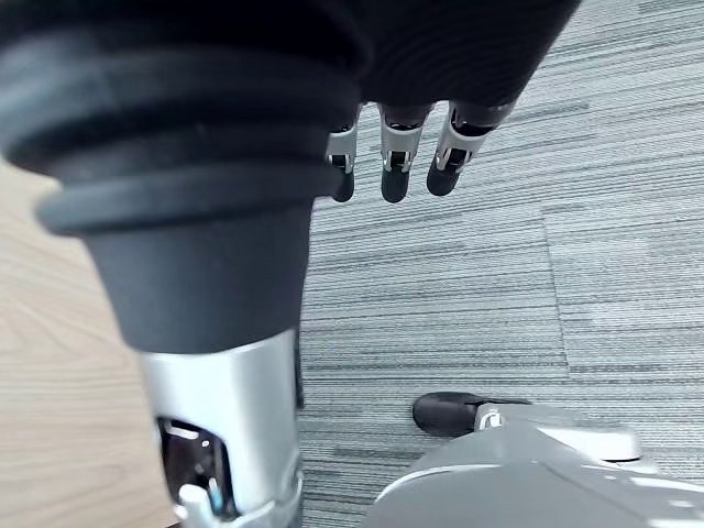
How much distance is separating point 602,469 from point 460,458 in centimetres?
5.6

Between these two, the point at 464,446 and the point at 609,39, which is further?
the point at 609,39

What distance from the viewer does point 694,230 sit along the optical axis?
0.529 meters

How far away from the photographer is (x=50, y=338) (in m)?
0.342

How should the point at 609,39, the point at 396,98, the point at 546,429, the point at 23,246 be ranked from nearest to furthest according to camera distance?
the point at 396,98 → the point at 546,429 → the point at 23,246 → the point at 609,39

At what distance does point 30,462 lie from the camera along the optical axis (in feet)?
1.029

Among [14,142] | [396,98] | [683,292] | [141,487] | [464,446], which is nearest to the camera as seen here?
[14,142]

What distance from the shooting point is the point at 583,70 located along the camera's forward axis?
67.3 centimetres

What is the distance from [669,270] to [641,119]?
0.980 ft

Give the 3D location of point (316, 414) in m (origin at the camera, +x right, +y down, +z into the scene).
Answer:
(-0.050, 0.254, 0.614)

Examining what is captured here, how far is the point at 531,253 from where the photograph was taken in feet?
1.949

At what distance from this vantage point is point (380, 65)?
0.214 ft

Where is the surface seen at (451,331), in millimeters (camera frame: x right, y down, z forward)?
(193, 97, 591)

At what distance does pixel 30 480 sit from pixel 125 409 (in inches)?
4.44

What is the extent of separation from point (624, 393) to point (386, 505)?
1.813ft

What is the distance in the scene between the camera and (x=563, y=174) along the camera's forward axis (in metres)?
0.620

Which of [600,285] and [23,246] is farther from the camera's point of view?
[600,285]

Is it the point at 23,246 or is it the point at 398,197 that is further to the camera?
the point at 23,246

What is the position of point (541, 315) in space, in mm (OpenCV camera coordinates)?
(334, 64, 558)

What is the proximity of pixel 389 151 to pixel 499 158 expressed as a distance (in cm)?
61.6

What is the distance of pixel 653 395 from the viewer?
0.480 meters

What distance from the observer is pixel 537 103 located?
68.1cm

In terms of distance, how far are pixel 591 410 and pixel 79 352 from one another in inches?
27.22
